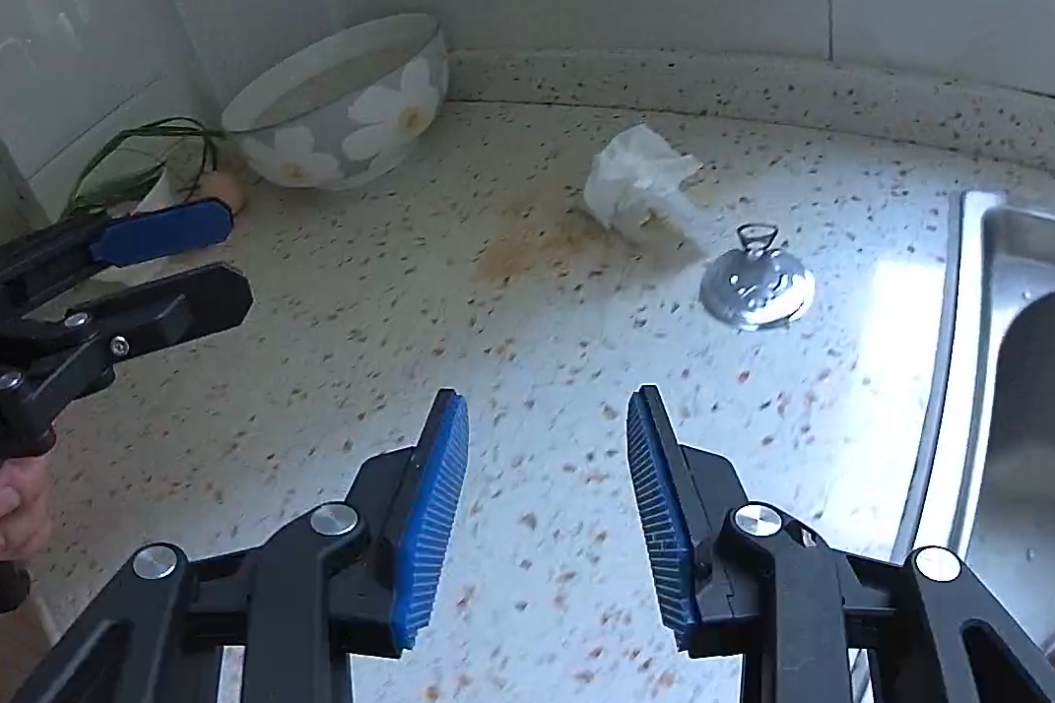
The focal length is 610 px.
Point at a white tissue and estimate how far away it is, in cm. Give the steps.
Pixel: (636, 177)
Opposite edges: (593, 161), (693, 207)
Apparent span = sqrt((693 - 593)**2 + (207 - 161)**2) = 110 px
Physical span ~ 6.1 cm
Depth = focal length * physical span / apparent span = 610 * 6.1 / 110 = 33.8 cm
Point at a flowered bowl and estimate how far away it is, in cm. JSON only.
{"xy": [335, 115], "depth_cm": 38.6}
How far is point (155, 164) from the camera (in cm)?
48.4
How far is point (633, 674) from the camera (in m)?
0.172
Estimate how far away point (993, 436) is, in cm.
21.8
